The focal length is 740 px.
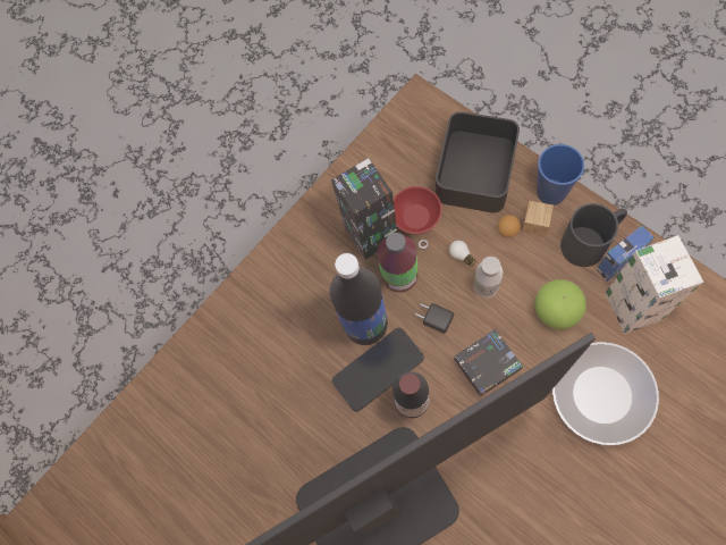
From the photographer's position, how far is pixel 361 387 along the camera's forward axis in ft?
4.003

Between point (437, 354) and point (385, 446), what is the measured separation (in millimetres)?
175

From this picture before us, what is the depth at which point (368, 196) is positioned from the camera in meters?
1.122

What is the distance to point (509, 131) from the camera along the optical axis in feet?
4.350

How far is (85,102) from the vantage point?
2.254 m

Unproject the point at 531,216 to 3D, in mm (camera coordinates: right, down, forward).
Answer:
(288, -96, 1258)

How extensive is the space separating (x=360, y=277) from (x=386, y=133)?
45.5cm

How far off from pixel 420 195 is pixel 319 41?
1.120 metres

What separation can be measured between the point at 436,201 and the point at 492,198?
0.103 meters

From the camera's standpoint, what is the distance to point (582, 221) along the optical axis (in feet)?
4.137

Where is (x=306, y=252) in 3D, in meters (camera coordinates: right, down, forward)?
(-0.100, -0.035, 1.317)

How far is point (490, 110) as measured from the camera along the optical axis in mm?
2121

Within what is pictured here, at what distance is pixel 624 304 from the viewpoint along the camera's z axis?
1.173 metres

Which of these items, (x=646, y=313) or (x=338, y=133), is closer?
(x=646, y=313)

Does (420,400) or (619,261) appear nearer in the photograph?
(420,400)

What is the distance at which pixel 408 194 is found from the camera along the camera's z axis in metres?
1.316

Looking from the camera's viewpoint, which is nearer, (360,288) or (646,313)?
(360,288)

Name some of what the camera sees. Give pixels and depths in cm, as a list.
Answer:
- phone [377,369]: 122.8 cm
- bowl [416,209]: 132.2 cm
- bottle [411,394]: 106.8 cm
